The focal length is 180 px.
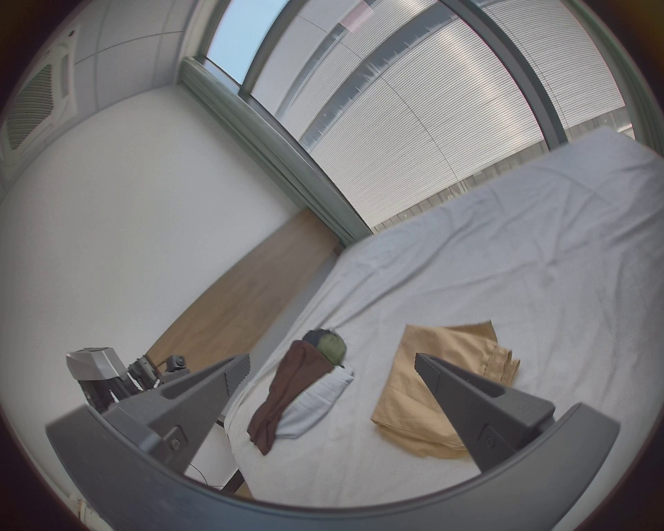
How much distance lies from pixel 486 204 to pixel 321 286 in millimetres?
1015

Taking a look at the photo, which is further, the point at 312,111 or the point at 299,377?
the point at 312,111

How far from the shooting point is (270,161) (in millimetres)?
1244

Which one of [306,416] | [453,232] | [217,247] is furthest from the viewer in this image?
[217,247]

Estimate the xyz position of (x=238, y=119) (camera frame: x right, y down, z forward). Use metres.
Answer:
(-0.733, -1.150, 1.065)

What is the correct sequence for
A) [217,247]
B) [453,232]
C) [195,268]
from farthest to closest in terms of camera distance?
[217,247] → [195,268] → [453,232]

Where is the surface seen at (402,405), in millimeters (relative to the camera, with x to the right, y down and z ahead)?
(130, 254, 263)

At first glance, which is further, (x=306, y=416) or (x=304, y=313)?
(x=304, y=313)

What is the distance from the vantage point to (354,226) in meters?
1.336

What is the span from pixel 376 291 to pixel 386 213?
76.1 cm

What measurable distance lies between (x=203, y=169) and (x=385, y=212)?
53.95 inches

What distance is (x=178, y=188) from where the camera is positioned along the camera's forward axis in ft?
2.940

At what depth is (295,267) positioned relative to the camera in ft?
3.878

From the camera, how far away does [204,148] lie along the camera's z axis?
41.80 inches

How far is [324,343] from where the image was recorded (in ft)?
1.906

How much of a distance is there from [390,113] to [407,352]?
117.4cm

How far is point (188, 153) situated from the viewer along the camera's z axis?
977 millimetres

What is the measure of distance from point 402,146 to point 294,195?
87.9cm

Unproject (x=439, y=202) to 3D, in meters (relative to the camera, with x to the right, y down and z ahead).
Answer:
(0.684, -0.402, 0.997)

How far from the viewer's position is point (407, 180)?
1.027 metres

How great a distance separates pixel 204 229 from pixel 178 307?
0.487 meters

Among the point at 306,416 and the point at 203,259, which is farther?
the point at 203,259

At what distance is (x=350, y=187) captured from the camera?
4.116 feet
